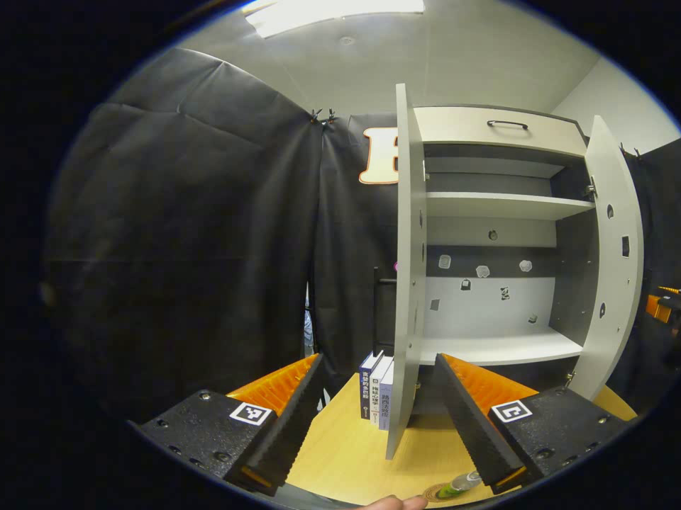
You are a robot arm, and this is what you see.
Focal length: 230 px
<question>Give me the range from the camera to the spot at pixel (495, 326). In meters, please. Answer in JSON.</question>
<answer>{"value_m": 0.586}</answer>
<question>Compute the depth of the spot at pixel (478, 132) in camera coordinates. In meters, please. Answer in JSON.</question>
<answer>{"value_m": 0.398}</answer>
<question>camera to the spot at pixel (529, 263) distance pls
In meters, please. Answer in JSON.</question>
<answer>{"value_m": 0.547}</answer>
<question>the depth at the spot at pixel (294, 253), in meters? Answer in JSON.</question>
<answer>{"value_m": 0.785}</answer>
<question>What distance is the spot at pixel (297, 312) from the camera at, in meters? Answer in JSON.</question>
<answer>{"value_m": 0.783}</answer>
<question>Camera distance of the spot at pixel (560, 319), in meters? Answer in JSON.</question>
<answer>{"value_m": 0.419}</answer>
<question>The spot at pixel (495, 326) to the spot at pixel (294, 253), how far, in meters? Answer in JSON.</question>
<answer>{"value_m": 0.747}</answer>
